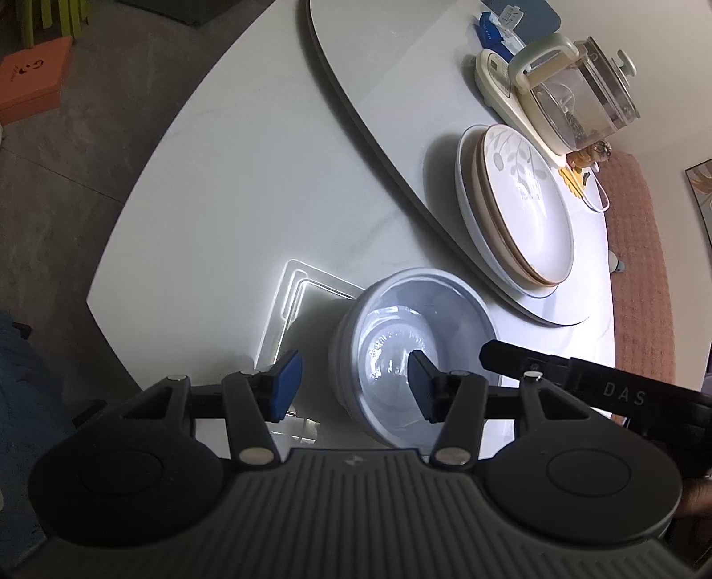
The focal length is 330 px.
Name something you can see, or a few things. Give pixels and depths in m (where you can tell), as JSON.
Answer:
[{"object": "stacked white bowls", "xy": [445, 303], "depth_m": 0.205}, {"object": "clear plastic lid", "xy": [289, 294]}]

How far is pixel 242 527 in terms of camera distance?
0.040m

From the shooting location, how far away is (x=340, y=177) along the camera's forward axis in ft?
0.923

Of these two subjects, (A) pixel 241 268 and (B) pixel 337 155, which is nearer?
(A) pixel 241 268

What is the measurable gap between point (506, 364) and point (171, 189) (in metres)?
0.241

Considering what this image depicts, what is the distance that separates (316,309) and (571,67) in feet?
1.548

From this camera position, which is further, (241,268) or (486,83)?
(486,83)

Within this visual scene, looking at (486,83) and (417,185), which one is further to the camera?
(486,83)

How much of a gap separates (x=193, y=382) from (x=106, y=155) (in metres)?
1.075

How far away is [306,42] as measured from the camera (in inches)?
11.91

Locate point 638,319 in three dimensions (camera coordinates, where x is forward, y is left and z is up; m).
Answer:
(1.216, -1.423, -0.203)

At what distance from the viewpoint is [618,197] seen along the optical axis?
4.903 ft

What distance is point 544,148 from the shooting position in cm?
42.5

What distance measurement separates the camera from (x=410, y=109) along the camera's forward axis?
0.324 m

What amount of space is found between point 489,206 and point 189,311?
248 mm

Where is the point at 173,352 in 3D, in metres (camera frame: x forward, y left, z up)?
(0.185, 0.115, -0.046)

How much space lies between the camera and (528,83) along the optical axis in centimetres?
39.2

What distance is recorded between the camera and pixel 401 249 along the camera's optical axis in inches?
11.66
